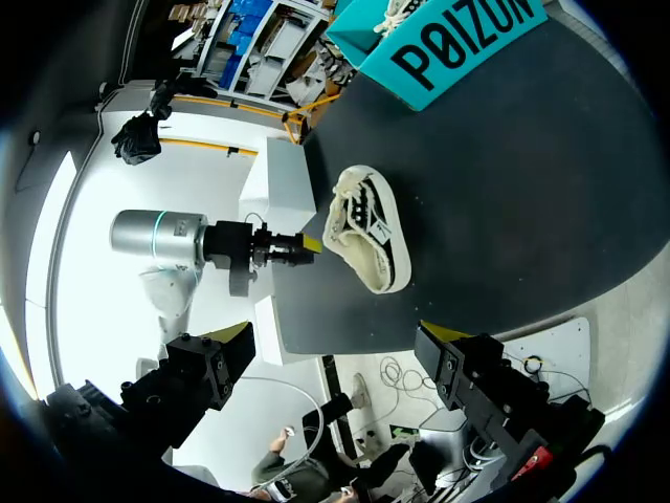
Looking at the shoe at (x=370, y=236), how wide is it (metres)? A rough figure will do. Just about 0.14 metres.
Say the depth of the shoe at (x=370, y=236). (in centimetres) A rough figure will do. The shoe at (x=370, y=236) sits about 34 centimetres away.
